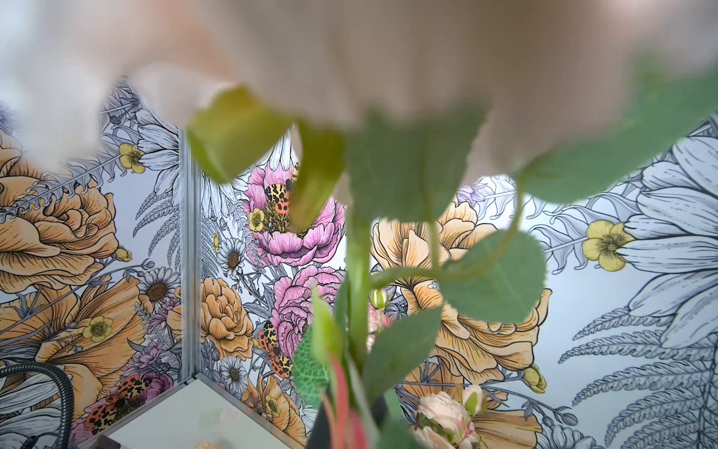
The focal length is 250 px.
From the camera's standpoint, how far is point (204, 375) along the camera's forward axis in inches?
33.12

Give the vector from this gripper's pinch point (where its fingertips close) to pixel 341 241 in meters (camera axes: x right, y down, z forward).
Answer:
(-0.026, -0.035, 0.470)

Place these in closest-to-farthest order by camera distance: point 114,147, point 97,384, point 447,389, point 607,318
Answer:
point 607,318 → point 447,389 → point 114,147 → point 97,384

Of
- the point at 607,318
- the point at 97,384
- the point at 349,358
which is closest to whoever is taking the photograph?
the point at 349,358

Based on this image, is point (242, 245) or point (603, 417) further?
point (242, 245)

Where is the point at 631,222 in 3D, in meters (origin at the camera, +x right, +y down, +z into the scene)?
(0.399, -0.018, 0.358)

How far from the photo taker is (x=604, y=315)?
384 millimetres

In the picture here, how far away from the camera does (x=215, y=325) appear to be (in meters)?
0.795

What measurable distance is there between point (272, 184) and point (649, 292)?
2.323 ft

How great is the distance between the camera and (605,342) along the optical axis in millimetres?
387

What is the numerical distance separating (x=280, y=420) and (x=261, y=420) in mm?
60

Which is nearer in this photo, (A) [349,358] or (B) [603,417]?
(A) [349,358]

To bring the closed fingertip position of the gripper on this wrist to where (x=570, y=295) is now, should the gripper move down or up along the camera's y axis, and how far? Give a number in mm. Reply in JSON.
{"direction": "down", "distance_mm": 40}

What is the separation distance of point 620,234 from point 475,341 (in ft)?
0.875

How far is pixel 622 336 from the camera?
37.9 centimetres

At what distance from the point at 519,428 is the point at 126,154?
994 millimetres

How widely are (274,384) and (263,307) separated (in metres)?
0.208

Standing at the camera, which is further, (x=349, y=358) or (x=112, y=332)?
(x=112, y=332)

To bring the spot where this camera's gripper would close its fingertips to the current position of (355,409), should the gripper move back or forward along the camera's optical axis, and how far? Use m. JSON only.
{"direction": "back", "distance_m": 0.024}

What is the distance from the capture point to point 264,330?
0.700m

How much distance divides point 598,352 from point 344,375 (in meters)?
0.513

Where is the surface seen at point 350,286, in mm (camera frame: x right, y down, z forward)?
(-1, 16, 86)

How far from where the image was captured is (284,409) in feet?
2.302

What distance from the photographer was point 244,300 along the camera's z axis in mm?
725

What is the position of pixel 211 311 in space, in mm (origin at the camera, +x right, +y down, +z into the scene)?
(-446, 226, 794)

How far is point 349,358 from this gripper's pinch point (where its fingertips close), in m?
0.019

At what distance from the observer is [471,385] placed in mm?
480
